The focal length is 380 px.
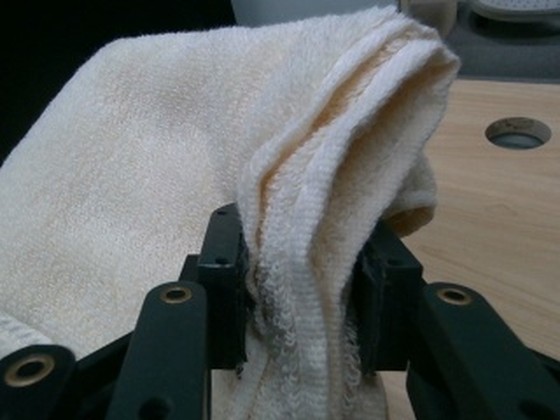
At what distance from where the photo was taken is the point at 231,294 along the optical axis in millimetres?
72

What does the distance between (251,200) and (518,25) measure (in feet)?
6.51

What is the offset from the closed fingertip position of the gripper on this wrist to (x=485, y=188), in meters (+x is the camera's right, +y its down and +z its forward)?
(0.162, -0.024, 0.201)

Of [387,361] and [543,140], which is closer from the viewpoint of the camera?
[387,361]

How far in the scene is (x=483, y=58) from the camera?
152.4cm

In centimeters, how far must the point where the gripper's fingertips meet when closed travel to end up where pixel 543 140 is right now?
32.2

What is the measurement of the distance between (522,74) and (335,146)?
5.364ft

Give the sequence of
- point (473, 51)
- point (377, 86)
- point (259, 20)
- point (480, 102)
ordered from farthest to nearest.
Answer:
point (473, 51) > point (259, 20) > point (480, 102) > point (377, 86)

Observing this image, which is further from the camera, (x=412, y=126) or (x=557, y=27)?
(x=557, y=27)

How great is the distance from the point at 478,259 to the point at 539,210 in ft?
0.21

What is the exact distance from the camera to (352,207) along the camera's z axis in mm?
76

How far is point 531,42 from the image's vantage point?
1510 millimetres

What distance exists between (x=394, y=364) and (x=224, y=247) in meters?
0.04

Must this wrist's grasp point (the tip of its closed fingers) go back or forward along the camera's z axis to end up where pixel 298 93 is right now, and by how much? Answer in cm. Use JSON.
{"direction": "back", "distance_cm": 3.0}

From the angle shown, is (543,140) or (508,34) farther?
(508,34)

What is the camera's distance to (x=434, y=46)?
0.07m

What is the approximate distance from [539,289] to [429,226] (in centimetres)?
8.1

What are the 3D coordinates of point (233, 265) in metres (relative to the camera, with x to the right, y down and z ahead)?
(-0.009, 0.010, 0.072)

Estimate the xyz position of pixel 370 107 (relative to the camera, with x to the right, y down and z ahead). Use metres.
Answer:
(0.017, -0.019, 0.073)

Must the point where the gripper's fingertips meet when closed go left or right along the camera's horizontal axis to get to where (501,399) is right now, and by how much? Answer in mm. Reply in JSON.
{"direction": "right", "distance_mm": 24}

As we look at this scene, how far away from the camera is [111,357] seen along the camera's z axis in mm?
61

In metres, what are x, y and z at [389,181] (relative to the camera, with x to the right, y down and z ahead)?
(0.022, -0.006, 0.077)

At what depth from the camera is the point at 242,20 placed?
1.43 metres

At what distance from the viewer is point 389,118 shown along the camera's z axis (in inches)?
3.07

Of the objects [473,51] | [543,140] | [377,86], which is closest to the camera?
[377,86]

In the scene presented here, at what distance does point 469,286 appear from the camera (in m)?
0.26
